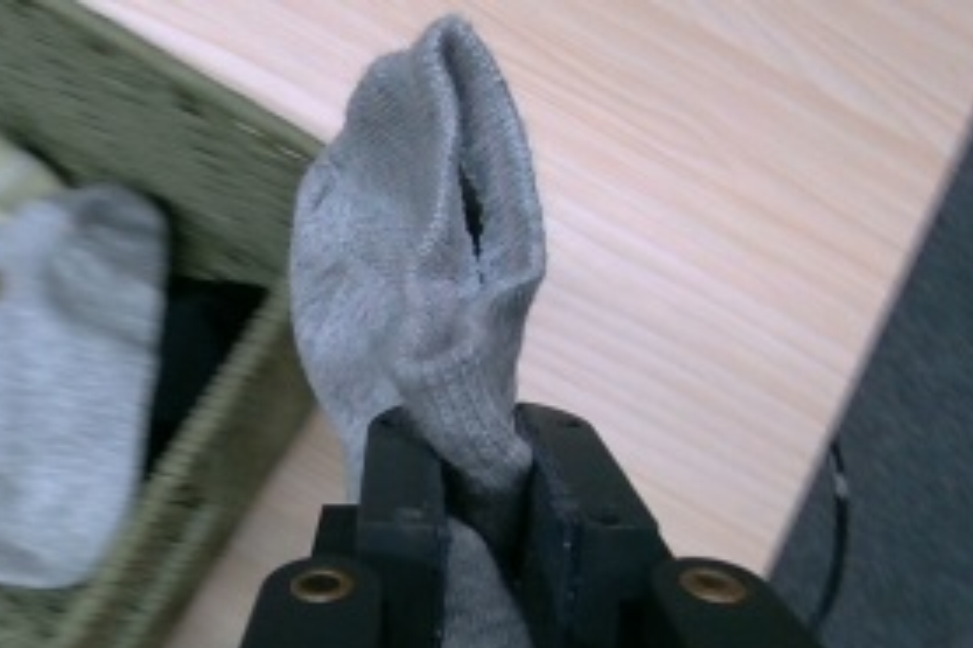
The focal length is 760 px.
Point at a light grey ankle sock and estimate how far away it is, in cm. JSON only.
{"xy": [29, 446], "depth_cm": 24.7}
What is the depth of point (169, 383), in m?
0.247
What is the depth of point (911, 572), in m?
1.012
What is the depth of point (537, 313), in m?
0.312
